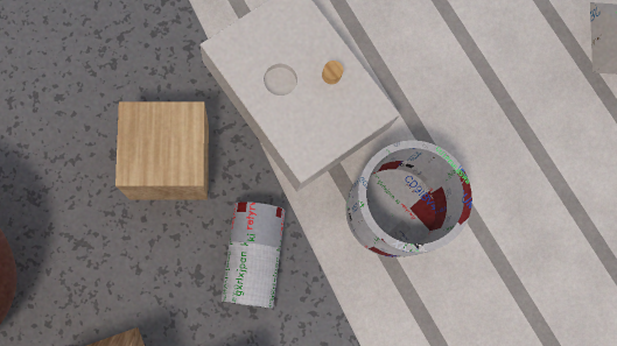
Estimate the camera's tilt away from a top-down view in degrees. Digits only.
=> 13
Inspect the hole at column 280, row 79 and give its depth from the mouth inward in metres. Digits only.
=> 0.006
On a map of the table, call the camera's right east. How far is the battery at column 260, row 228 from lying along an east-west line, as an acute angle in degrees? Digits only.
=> 83
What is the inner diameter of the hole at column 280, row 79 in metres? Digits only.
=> 0.017
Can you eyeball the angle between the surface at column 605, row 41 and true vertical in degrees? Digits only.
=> 0
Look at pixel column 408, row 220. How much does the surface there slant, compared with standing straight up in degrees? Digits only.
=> 90
